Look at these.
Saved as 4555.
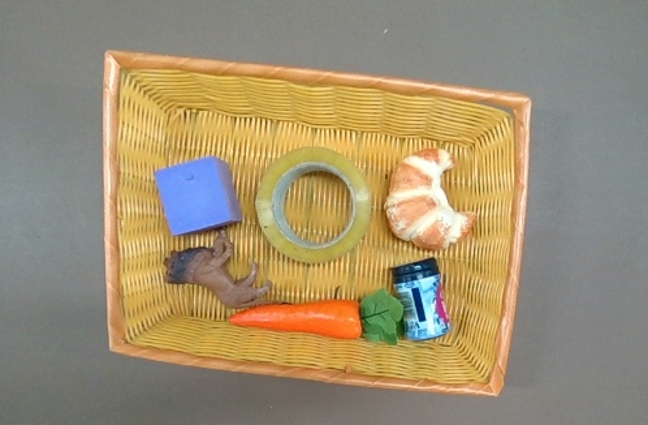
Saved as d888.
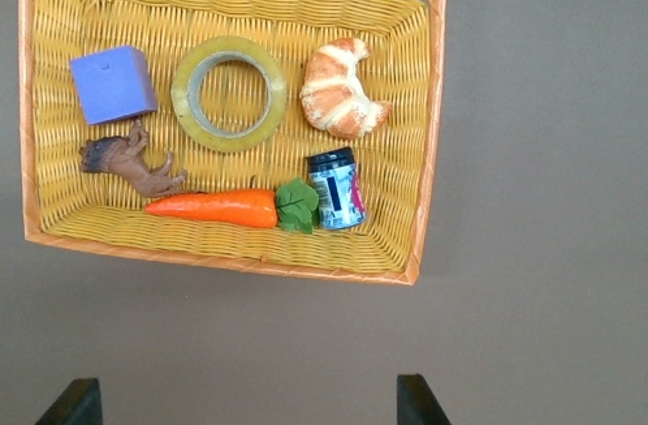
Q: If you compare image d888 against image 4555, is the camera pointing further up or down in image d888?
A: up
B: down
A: B
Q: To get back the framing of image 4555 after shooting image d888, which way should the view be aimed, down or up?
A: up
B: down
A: A
